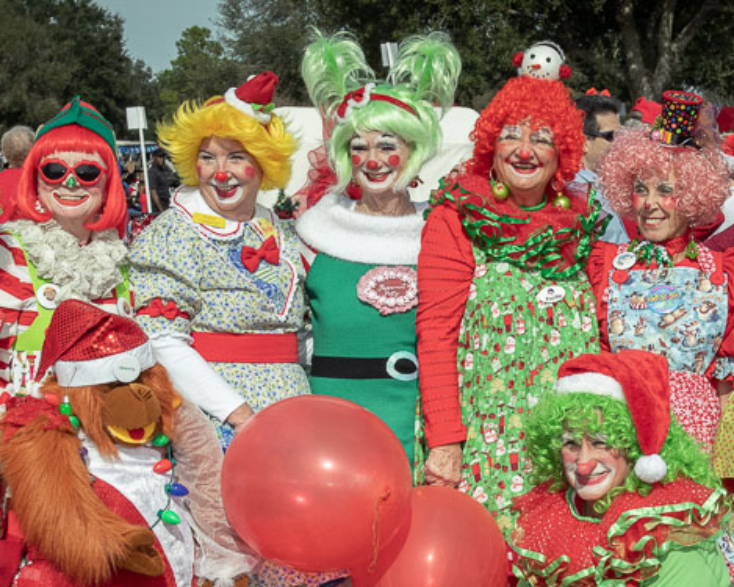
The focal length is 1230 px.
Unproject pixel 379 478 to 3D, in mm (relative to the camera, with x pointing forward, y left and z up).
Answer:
(3100, -32, -472)

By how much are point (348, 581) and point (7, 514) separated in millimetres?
1152

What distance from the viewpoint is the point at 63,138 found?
12.5 ft

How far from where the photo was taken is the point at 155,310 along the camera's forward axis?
385 cm

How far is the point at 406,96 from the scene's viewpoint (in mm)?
4182

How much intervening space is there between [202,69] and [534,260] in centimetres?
5051

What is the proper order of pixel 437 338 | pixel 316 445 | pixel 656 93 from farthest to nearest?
pixel 656 93, pixel 437 338, pixel 316 445

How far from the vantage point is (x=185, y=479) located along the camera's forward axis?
3672 mm

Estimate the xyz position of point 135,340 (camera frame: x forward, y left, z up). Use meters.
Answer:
(3.50, 0.66, -0.14)

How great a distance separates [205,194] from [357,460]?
4.32 feet

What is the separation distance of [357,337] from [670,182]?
43.4 inches

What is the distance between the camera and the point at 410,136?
411 centimetres

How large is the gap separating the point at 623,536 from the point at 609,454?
210mm

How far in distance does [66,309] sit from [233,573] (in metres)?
0.94

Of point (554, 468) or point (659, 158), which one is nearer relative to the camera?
point (554, 468)

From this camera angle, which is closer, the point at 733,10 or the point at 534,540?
the point at 534,540

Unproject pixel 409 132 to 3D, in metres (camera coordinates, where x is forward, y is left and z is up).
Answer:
(4.09, -0.14, 0.52)

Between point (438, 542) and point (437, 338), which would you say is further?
point (437, 338)

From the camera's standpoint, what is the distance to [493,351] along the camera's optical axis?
12.3 ft

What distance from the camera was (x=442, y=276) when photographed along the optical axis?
3.79m

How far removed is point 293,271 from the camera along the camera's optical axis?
13.2 ft

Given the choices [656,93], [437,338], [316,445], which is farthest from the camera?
[656,93]

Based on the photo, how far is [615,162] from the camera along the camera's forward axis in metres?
4.07
